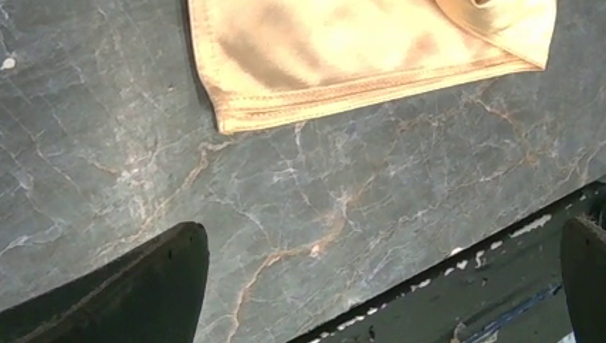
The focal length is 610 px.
sensor-to-surface at (278, 163) distance ... 29.5 cm.
the surface at (385, 38) camera depth ... 31.1 cm.
lens-to-surface at (532, 260) distance ... 42.8 cm.
the surface at (7, 77) camera depth ... 22.7 cm.
dist the surface at (532, 260) to the surface at (233, 85) ... 27.0 cm.
spatial distance the surface at (7, 77) to the surface at (222, 75) ... 8.0 cm.
the surface at (222, 75) camera depth ... 27.0 cm.
